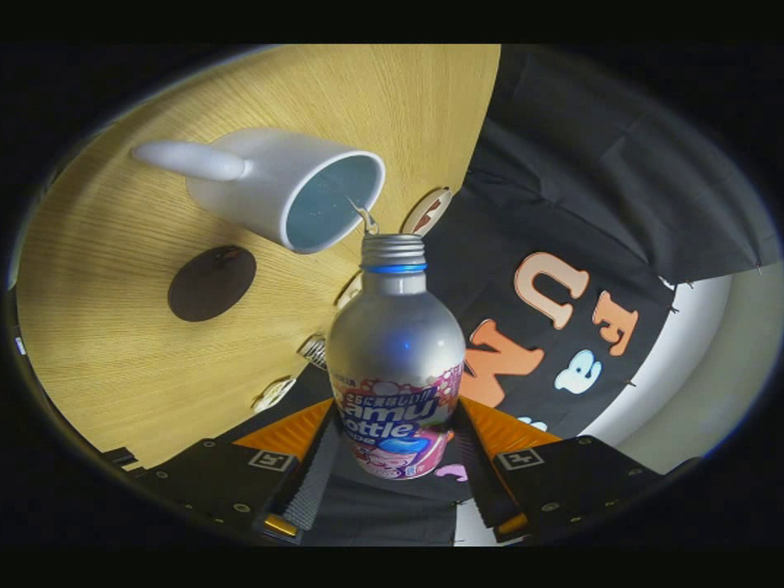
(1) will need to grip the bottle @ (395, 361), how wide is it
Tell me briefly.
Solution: My estimate is 6.3 cm.
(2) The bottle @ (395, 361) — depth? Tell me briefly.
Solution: About 10.3 cm.
